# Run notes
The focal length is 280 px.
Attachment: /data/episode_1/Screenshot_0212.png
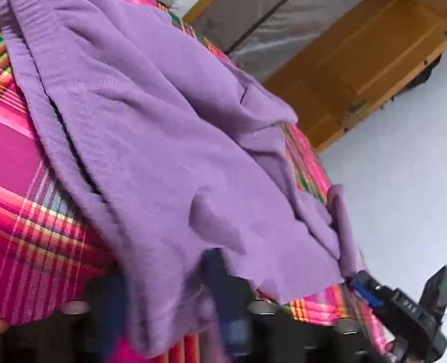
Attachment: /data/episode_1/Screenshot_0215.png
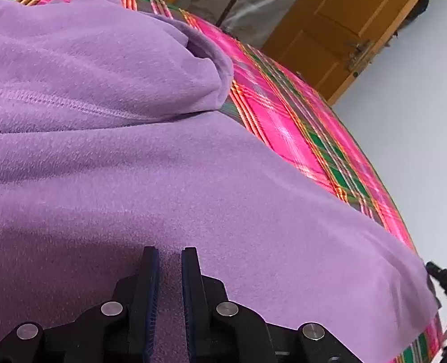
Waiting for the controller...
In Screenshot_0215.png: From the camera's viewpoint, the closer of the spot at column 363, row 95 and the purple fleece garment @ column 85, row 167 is the purple fleece garment @ column 85, row 167.
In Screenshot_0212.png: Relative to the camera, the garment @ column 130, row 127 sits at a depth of 15.3 cm.
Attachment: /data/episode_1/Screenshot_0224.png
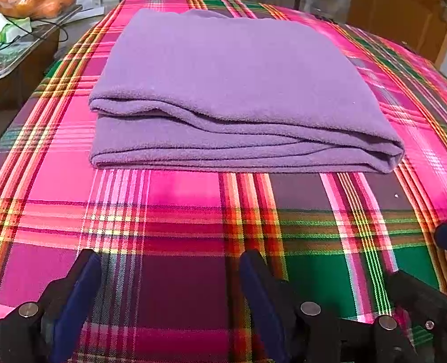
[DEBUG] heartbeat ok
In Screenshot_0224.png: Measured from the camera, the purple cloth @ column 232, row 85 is 15.8 cm away.
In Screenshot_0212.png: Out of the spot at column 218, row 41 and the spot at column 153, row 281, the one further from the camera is the spot at column 218, row 41.
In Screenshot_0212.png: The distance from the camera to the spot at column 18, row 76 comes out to 12.1 cm.
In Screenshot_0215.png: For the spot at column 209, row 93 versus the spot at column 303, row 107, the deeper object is the spot at column 303, row 107.
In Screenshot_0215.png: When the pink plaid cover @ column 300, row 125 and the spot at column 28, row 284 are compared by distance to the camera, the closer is the spot at column 28, row 284.
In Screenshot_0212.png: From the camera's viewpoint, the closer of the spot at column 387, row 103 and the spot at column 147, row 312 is the spot at column 147, row 312.
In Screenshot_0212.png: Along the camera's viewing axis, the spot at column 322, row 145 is 127.2 cm out.
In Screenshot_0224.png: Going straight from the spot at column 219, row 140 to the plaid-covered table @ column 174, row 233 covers 5.5 cm.
